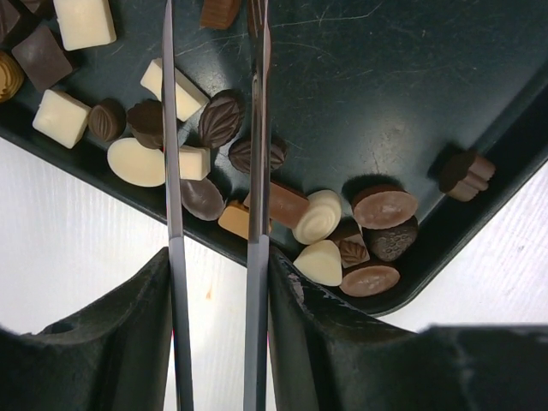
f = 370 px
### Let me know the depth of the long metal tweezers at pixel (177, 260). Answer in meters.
~0.131 m

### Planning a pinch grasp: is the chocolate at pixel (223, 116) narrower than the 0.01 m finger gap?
No

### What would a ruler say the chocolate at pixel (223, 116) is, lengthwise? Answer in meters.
~0.036 m

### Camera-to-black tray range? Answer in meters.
~0.203 m

